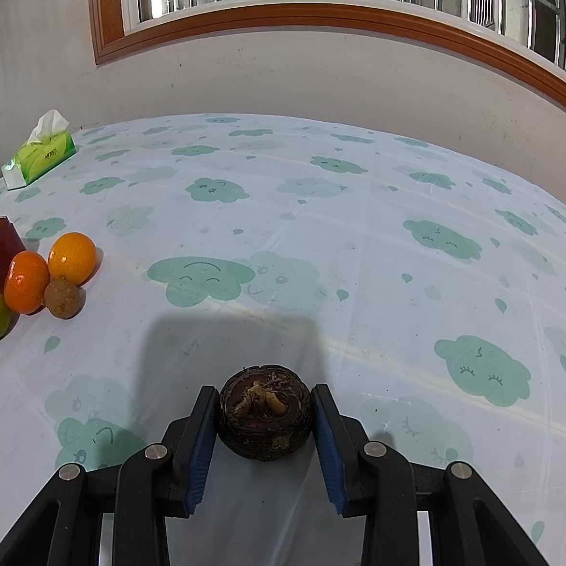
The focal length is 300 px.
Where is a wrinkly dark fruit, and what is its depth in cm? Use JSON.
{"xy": [264, 417], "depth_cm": 10.0}
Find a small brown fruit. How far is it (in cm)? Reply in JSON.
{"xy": [60, 297], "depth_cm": 14.8}
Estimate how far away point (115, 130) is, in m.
0.51
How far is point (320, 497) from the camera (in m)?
0.10
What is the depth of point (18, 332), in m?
0.15
